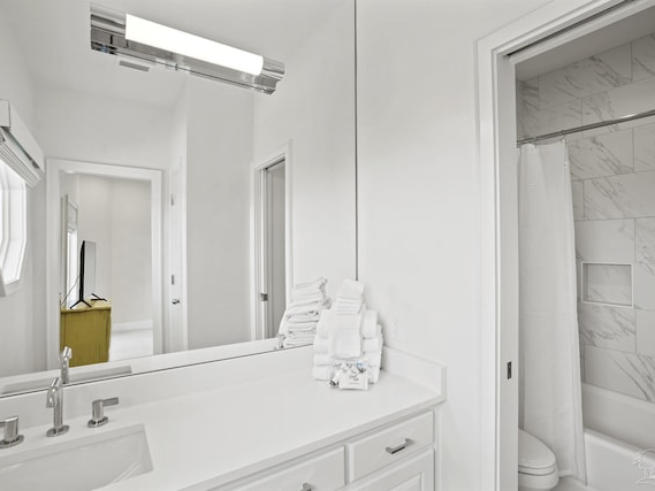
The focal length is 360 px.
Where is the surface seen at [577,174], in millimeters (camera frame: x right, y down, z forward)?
(1706, -488, 2426)

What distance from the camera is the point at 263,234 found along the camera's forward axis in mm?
1573

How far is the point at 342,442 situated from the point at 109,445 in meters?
0.68

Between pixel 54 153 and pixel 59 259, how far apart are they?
1.10 ft

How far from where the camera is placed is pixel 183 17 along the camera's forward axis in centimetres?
134

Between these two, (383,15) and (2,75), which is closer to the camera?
(2,75)

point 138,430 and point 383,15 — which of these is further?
point 383,15

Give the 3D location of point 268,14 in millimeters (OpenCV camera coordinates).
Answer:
(-251, -991, 1546)

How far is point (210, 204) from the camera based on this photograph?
1.43 meters

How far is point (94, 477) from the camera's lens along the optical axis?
102 centimetres

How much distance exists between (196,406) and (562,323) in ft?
5.77

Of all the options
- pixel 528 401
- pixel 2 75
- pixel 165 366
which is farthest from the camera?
pixel 528 401

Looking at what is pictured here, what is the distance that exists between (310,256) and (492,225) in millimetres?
848

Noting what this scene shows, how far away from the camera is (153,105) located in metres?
1.32

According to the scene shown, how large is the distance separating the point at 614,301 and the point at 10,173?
3.04 m

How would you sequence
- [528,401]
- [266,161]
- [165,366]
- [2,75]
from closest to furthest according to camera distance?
[2,75] < [165,366] < [266,161] < [528,401]

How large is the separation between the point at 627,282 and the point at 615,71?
4.37ft

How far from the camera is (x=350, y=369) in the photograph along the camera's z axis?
141 cm

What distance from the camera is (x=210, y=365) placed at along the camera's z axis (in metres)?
1.39

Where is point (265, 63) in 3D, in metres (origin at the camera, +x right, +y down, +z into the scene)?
(-0.26, -0.76, 1.52)

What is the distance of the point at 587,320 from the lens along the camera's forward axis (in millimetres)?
2366

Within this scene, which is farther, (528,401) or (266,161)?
(528,401)

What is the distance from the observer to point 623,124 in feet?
7.22
